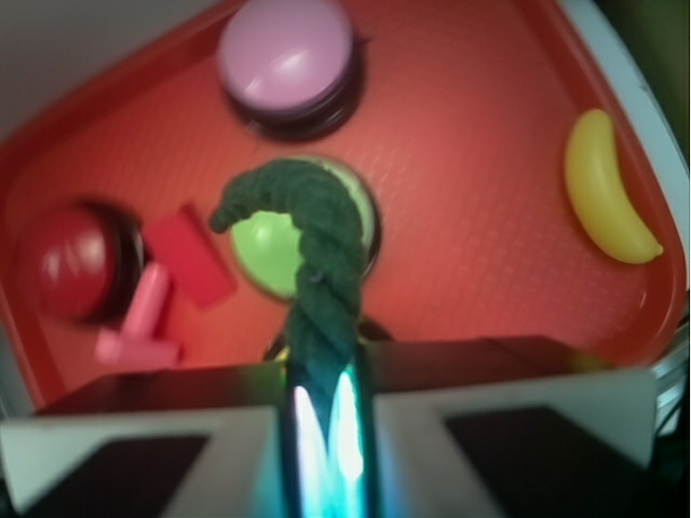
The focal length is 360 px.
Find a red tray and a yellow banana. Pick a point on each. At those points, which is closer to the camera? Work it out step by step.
Red tray: pixel (478, 89), depth ≈ 20.4 cm
Yellow banana: pixel (608, 216), depth ≈ 17.8 cm
Comparison: 17.8 < 20.4
Closer to the camera: yellow banana
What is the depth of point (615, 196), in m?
0.175
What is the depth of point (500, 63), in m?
0.203
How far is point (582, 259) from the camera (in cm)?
19.9
